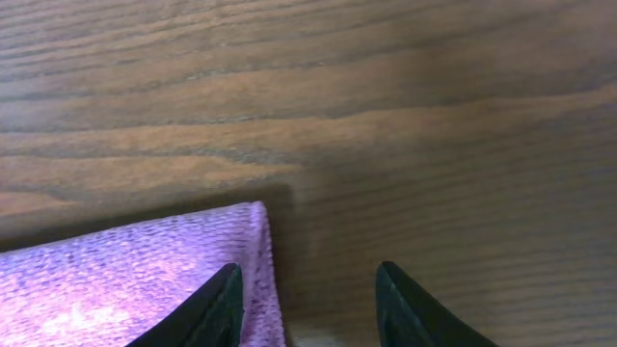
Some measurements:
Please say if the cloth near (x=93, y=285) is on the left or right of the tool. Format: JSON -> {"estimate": "left"}
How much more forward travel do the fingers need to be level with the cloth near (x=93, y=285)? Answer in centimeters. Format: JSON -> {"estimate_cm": 1.8}
